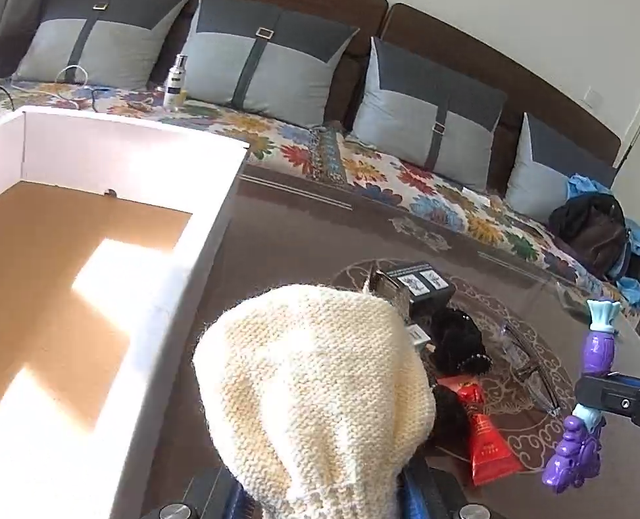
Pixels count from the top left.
Q: Estimate how far from the lens the cream knitted hat seen at (318, 405) is. Give it in inches. Leave out the unit.
A: 3.4
Q: How much is the distance from the red tube seen at (489, 444) to the cream knitted hat seen at (318, 405)? Give it in inches. Leave out the unit.
A: 11.2
Q: Is the point at (446, 481) more distant from the camera than 4.4 in?
A: Nope.
